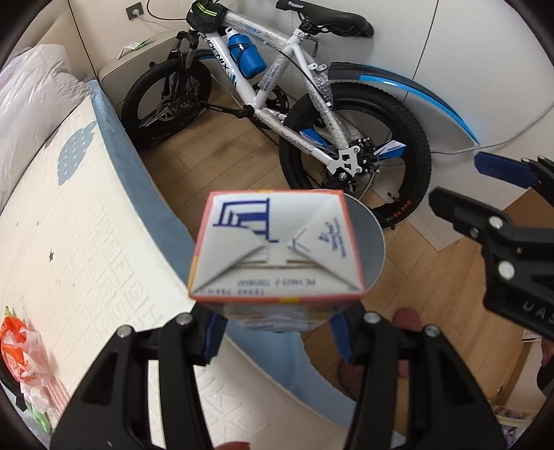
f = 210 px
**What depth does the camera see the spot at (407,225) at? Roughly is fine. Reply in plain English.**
Somewhere near 0.68 m.

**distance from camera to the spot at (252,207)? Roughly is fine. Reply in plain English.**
Approximately 0.07 m.

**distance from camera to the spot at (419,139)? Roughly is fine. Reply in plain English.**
It's 0.38 m away.

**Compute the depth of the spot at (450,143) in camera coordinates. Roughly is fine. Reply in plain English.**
Somewhere near 0.37 m.

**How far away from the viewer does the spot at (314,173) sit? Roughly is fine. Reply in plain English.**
0.69 m.

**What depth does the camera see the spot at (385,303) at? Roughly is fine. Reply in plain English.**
The camera is 0.58 m from the spot at (385,303).

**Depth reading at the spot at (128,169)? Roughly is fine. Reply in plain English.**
0.25 m, roughly.

